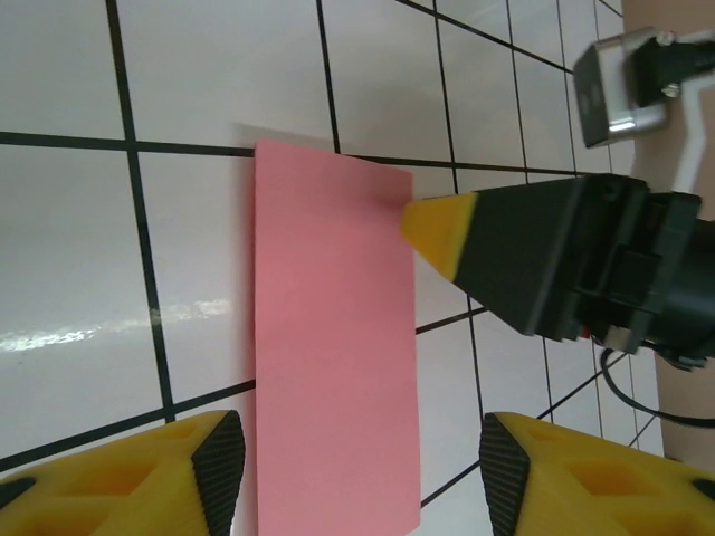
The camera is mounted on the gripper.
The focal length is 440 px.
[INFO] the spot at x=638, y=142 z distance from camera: 19.2 cm
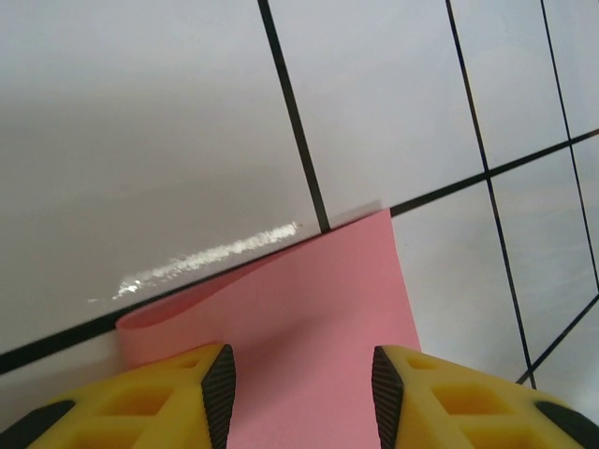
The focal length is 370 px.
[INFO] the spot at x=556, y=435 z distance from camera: 5.4 cm
